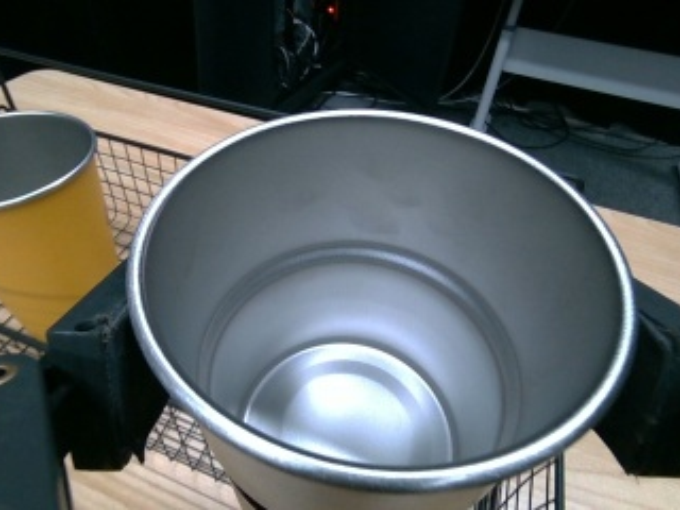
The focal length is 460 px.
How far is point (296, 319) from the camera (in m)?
0.122
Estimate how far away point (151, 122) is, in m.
0.465
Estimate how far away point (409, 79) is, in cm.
164.2
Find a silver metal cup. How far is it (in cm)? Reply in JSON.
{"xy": [370, 309], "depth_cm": 12.4}
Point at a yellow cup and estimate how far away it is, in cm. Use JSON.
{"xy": [9, 219], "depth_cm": 19.4}
